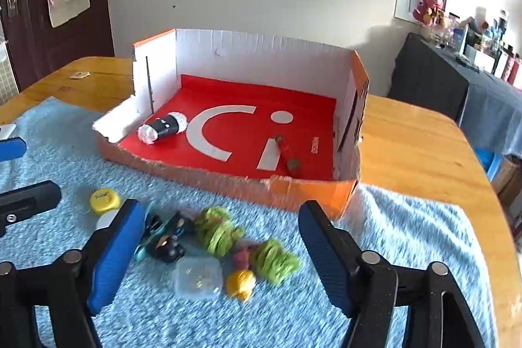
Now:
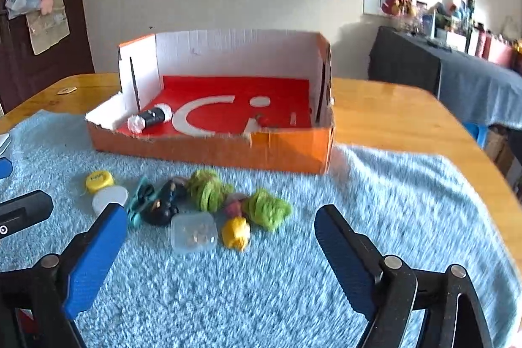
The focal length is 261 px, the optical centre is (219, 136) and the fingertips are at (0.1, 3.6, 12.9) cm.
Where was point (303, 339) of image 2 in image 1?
out of view
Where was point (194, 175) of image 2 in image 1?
[204, 212]
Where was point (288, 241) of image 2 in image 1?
[291, 296]
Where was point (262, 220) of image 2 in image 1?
[269, 276]
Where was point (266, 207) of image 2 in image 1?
[274, 264]
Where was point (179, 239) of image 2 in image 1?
[183, 283]
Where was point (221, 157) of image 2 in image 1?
[235, 188]
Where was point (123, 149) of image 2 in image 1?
[132, 164]
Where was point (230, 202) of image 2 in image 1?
[238, 250]
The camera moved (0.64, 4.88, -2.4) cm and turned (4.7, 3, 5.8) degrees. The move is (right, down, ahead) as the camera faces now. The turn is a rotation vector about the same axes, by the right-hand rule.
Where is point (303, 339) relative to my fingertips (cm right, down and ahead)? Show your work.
In image 1: out of view, so can't triangulate
Depth ≈ 11.7 cm
Right of the camera ≈ 5.1 cm
Down from the camera ≈ 12.4 cm
Offset = (right, down, depth) − fingertips = (5.1, 12.4, 11.7) − (0.1, 3.6, 12.9) = (5.0, 8.8, -1.2) cm
If I closed now, would that point be between the fingertips? no
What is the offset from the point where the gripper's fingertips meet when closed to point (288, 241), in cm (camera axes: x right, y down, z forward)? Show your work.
In image 1: (291, 296)
Lens distortion: too large to triangulate
Depth ≈ 18.5 cm
Right of the camera ≈ 5.3 cm
Down from the camera ≈ 8.1 cm
Offset = (right, down, depth) − fingertips = (5.3, 8.1, 18.5) − (0.1, 3.6, 12.9) = (5.2, 4.5, 5.6) cm
If I closed now, would that point be between the fingertips? no
